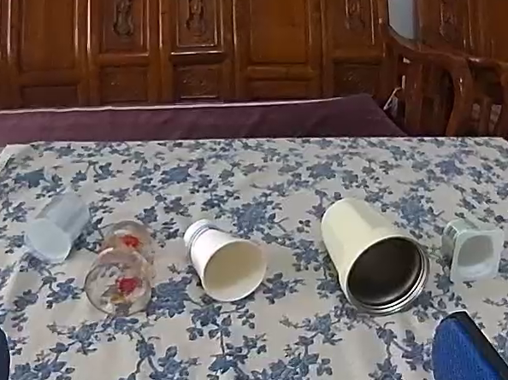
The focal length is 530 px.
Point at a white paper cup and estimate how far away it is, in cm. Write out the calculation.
Pixel: (230, 265)
Edge pixels: (205, 292), (234, 236)
Size in the image = √((234 - 205)² + (292 - 236)²) = 63 px
Physical size ≈ 6.5 cm
Depth = focal length × physical size / size in the image = 530 × 6.5 / 63 = 54.7 cm
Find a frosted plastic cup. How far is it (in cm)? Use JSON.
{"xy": [63, 219], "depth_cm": 61.4}
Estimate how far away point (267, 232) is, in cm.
66.7
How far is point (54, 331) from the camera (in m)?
0.49
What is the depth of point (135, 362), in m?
0.46
